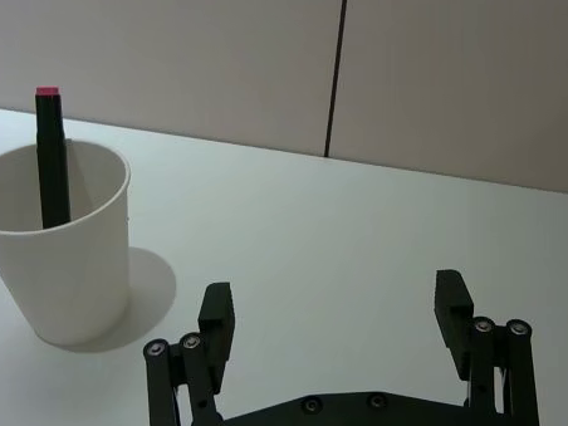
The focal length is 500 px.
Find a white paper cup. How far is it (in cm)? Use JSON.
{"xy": [64, 272], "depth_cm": 27.5}
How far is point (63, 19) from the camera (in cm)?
47.9
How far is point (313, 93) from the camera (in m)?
0.49
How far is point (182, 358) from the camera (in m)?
0.14
